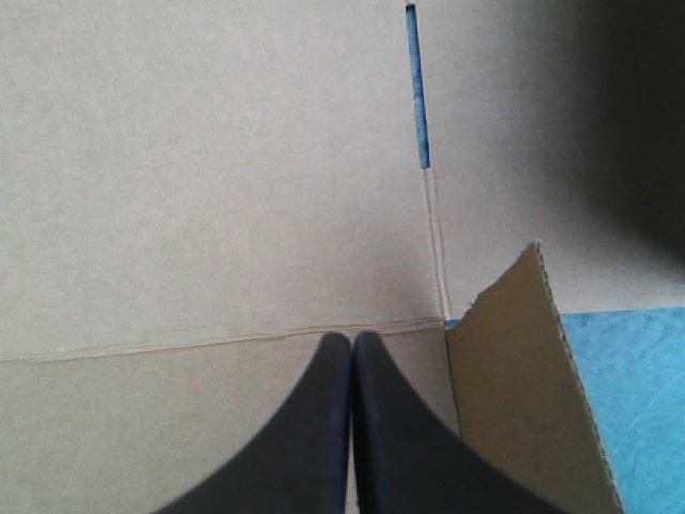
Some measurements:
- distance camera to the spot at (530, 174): 0.201 m.
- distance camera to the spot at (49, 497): 0.227 m.
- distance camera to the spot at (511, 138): 0.201 m.
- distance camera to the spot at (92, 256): 0.218 m.
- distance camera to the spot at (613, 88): 0.197 m.
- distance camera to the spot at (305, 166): 0.208 m.
